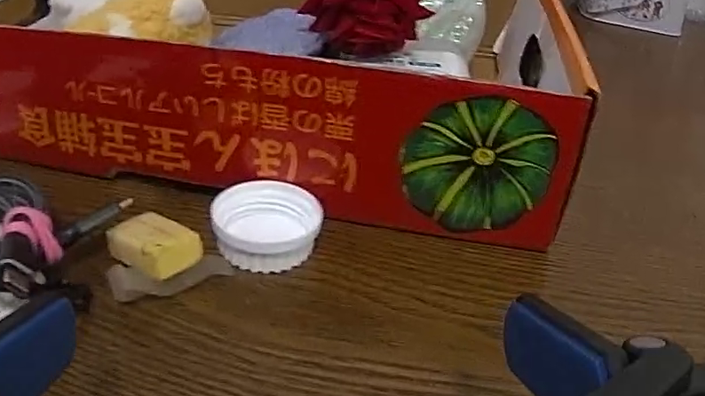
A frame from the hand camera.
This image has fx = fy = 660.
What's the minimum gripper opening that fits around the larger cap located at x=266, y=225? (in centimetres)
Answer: 4.0 centimetres
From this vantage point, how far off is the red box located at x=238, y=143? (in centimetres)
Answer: Roughly 25.7 centimetres.
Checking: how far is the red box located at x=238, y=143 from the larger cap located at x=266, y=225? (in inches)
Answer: ~1.5 inches
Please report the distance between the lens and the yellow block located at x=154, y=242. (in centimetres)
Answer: I'd estimate 22.3 centimetres.
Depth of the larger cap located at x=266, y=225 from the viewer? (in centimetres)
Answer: About 23.6 centimetres from the camera.
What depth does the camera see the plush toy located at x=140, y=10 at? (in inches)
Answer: The camera is 13.2 inches from the plush toy located at x=140, y=10.
